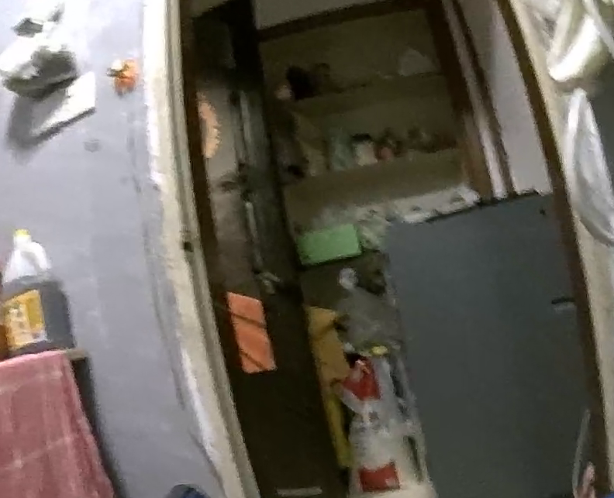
the spot at <371, 31> range from camera = 2.1 m
the spot at <32, 166> range from camera = 0.9 m
the spot at <379, 314> range from camera = 1.7 m
the spot at <476, 97> range from camera = 1.9 m
the spot at <490, 448> range from camera = 1.0 m
the spot at <509, 467> range from camera = 1.0 m
